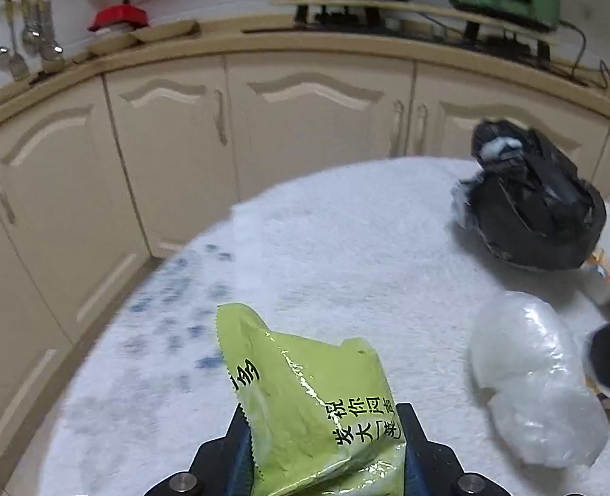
Give me the direct distance from point (x=178, y=88) to point (x=138, y=195). [mm] -> 410 millimetres
How far away from the viewer does point (x=263, y=163) sit? [mm] -> I'd estimate 923 millimetres.
Of point (x=161, y=117) and point (x=299, y=104), which is a longer way from the camera? -> point (x=161, y=117)
How far is point (x=216, y=63) from where the picture was taken? [mm] -> It's 794 millimetres away.
the depth at point (x=138, y=195)? [mm] -> About 1127 millimetres.
Point (x=178, y=88) or point (x=212, y=212): which one is nearer the camera? -> Point (x=178, y=88) is the nearer one.
